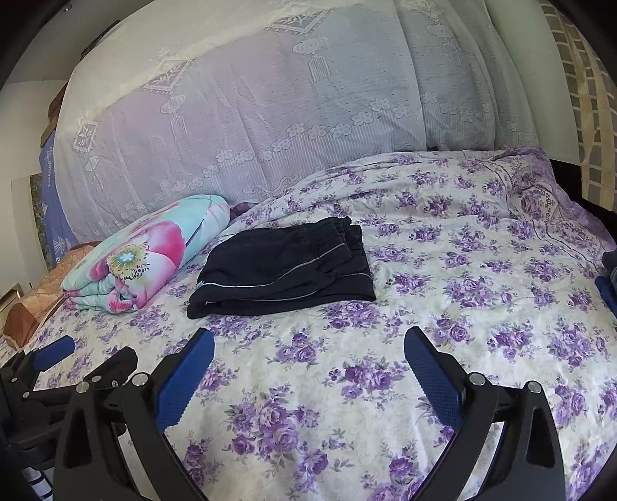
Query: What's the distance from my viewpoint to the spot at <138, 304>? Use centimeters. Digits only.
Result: 33.5
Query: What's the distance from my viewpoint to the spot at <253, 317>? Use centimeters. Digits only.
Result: 30.3
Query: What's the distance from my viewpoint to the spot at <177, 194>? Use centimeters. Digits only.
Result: 64.4
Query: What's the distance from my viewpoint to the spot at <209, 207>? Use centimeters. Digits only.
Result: 58.7
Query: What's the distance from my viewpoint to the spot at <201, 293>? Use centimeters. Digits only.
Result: 30.8
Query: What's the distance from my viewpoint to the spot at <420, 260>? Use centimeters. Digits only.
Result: 34.9
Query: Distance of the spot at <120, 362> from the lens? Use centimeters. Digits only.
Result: 11.0
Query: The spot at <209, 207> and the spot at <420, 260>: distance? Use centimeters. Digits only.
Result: 52.5
